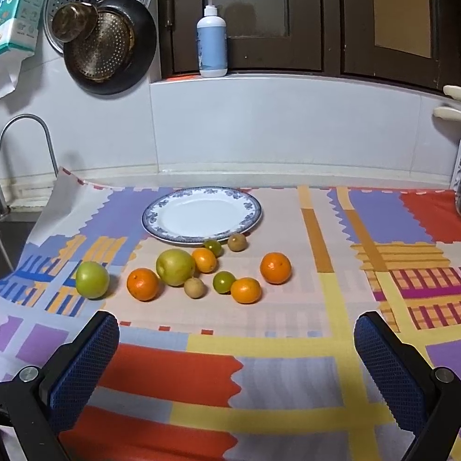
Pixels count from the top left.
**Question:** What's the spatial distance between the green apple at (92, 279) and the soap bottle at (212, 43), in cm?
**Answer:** 47.9

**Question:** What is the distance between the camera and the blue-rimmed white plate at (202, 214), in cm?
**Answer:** 53.5

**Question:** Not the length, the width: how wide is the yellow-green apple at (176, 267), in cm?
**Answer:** 4.8

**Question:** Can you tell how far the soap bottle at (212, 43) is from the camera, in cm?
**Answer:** 48.4

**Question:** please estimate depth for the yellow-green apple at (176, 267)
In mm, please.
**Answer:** 348

